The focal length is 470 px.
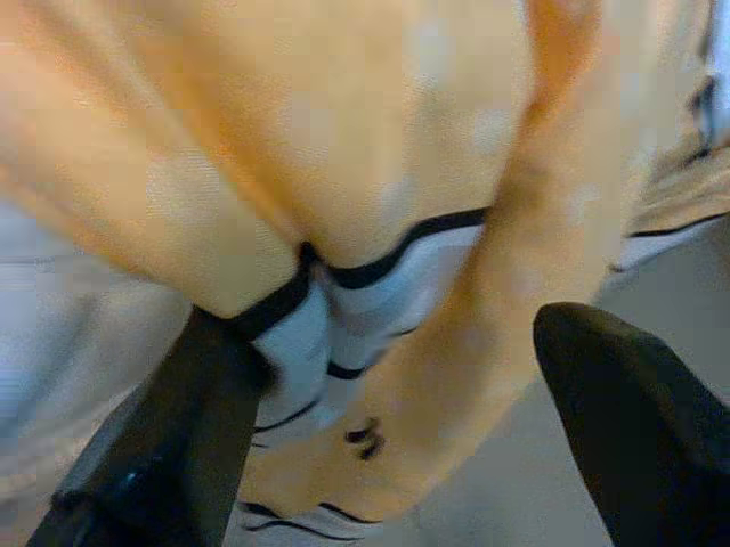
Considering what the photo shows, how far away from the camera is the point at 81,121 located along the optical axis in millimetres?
57

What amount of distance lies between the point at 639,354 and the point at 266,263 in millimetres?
61

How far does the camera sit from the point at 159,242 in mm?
62

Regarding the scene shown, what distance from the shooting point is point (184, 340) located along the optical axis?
0.070 metres

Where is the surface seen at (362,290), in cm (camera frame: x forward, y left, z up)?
(8.9, 0.1, -0.3)

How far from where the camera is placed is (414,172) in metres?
0.078

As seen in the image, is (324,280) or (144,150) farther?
(324,280)

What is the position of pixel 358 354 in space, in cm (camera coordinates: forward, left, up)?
(11.4, 0.2, -2.0)

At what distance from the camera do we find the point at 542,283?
0.131 meters

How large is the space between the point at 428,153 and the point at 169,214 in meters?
0.043

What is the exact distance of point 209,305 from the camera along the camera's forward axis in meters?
0.071

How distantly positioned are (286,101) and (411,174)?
2.5 cm

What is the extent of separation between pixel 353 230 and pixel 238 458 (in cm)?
4.3

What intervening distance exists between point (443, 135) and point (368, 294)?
3.2cm

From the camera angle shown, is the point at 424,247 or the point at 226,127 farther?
the point at 424,247

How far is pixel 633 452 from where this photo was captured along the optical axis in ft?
0.237

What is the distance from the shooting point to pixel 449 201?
0.094m

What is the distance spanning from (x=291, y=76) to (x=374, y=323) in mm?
54

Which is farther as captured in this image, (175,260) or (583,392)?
(583,392)

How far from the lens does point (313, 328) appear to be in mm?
85

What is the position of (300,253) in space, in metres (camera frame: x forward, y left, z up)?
(0.075, 0.011, 0.004)
